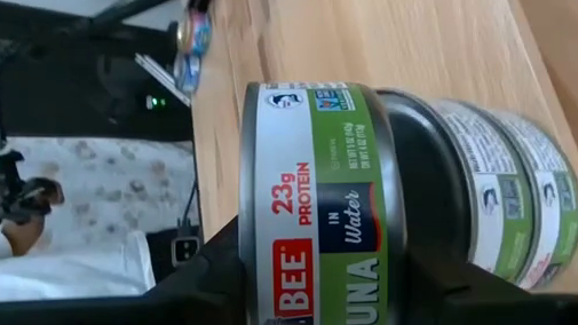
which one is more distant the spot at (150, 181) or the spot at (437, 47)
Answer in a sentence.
The spot at (150, 181) sits farther back.

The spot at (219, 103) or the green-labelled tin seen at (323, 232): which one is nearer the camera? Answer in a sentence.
The nearer one is the green-labelled tin seen at (323, 232).

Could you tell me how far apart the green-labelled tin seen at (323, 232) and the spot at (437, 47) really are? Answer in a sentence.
It comes to 154 mm.

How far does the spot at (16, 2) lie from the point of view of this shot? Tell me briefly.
Estimated at 2721 mm.

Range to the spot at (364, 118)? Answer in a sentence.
I'd estimate 84 mm.

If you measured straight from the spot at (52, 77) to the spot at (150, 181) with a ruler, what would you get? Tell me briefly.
909 mm or so.

